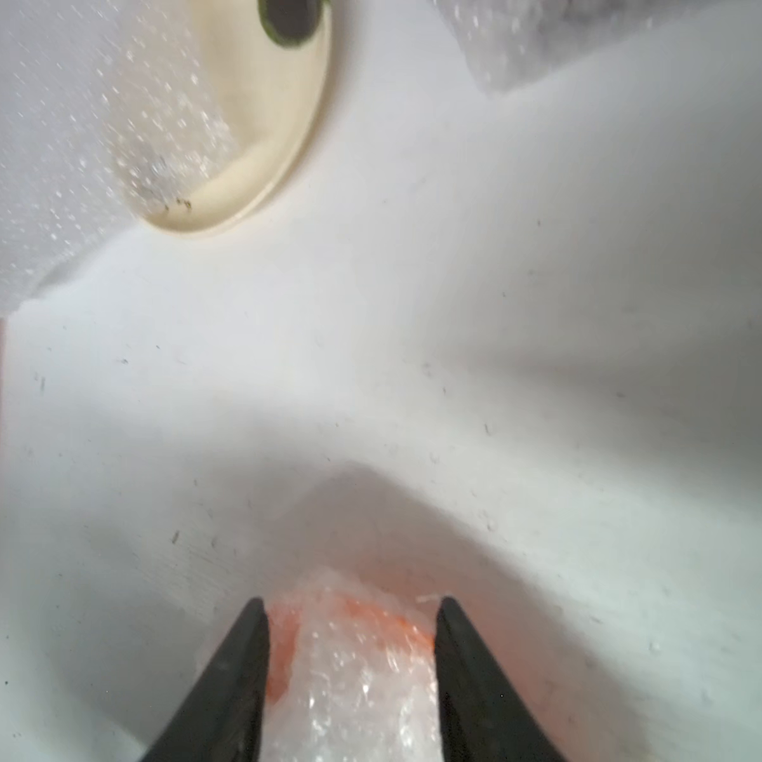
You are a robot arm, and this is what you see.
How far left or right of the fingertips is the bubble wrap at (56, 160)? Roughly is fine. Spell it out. nineteen centimetres to the left
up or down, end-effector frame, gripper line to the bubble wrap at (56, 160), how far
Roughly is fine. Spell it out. eight centimetres up
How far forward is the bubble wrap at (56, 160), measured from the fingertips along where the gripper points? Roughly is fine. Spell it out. twenty-four centimetres
